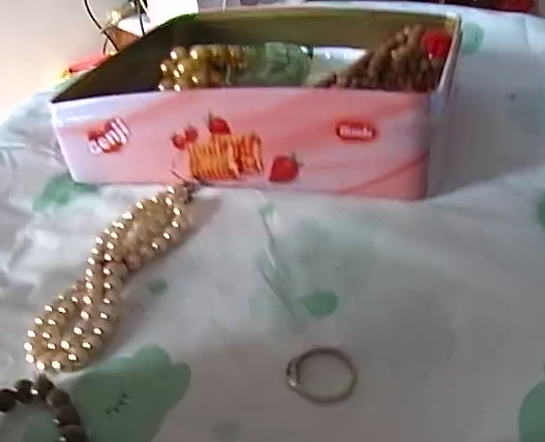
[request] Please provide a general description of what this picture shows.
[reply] An open pink tin decorated with strawberries holds beaded items on a white and green cloth, with a strand of pearl-like beads, a ring-shaped metallic item and a dark beaded item lying in front of it.
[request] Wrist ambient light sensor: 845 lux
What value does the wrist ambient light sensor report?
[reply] 845 lux
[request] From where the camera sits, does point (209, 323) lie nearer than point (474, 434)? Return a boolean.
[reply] False
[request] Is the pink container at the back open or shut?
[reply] It is open.
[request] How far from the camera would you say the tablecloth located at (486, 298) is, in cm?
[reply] 16.1 cm
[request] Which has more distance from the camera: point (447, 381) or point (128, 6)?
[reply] Point (128, 6)
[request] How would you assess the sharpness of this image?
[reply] The image is somewhat soft and blurry, with little fine detail.
